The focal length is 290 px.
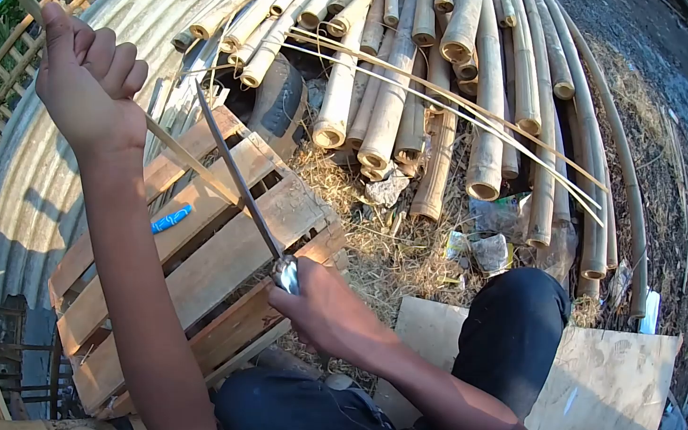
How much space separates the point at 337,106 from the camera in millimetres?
601

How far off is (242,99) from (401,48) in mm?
618

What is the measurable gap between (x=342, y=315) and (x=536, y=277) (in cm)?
27.5

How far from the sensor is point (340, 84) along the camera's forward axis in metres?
0.62

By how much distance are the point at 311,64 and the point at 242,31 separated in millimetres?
413

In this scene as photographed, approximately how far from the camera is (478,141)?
588 mm

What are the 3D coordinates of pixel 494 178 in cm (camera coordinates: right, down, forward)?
(31.4, -7.8, 54.0)

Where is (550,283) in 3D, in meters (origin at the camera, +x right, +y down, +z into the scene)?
(0.286, 0.087, 0.315)

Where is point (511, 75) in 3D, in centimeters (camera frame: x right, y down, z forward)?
(59.6, -49.5, 80.7)

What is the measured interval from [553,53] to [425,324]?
1.11 m

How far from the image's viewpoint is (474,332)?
0.36 meters

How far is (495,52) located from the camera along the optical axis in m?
0.69

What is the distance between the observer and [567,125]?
2.599 feet

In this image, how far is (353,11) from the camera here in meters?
0.66

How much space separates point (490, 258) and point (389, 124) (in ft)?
1.38

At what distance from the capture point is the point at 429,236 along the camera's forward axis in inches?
30.02

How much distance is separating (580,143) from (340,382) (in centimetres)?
103.3

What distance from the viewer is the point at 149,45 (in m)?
0.73
